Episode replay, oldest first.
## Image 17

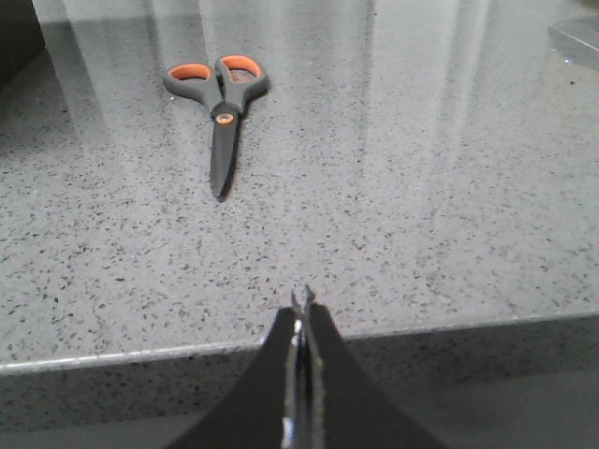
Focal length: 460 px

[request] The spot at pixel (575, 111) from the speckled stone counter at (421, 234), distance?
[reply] 19.0 cm
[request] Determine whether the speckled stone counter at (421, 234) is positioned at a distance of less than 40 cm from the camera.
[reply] Yes
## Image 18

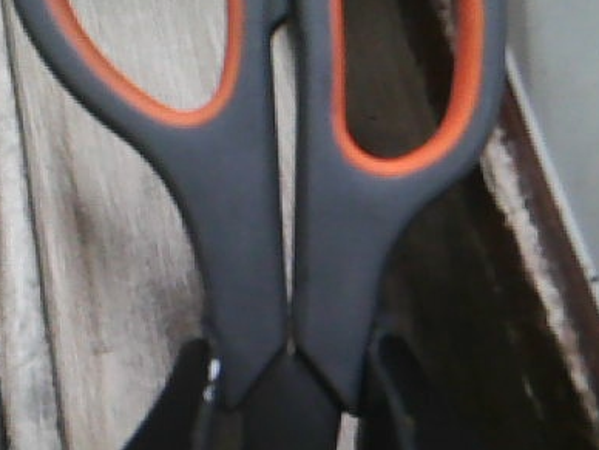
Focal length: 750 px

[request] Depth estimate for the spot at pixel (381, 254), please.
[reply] 9.6 cm
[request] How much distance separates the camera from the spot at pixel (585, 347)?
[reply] 12.1 cm
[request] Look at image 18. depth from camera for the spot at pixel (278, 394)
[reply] 9.6 cm
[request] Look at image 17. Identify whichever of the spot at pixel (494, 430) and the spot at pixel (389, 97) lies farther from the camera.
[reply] The spot at pixel (389, 97)
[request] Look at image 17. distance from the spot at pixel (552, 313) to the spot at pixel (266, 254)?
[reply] 11.6 cm
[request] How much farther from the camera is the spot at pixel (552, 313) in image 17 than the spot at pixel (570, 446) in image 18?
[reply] 5.2 cm
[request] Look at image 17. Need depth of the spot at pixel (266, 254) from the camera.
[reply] 20.3 cm
